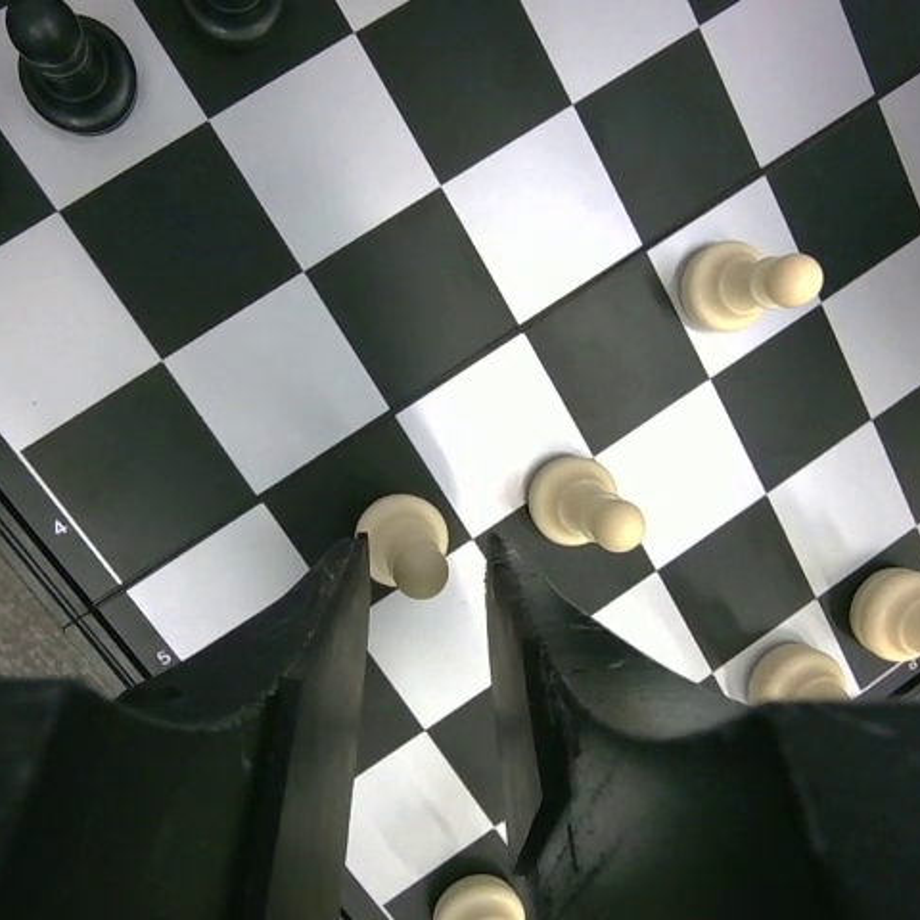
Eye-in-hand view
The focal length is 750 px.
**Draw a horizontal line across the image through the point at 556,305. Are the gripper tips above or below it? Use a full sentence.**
In the image, the gripper tips are below the point at 556,305.

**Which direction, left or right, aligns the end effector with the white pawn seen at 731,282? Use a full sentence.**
To center on the white pawn seen at 731,282, the arm must translate right.

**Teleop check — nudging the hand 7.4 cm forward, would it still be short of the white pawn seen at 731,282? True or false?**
False.

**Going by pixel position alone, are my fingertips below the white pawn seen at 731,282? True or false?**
True.

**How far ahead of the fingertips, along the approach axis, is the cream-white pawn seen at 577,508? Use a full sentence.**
The forward offset of the cream-white pawn seen at 577,508 from the gripper's fingertips along the gripper's axis is 16 mm.

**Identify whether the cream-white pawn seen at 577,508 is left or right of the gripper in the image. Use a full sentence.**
With the gripper as reference, the cream-white pawn seen at 577,508 sits to the right.

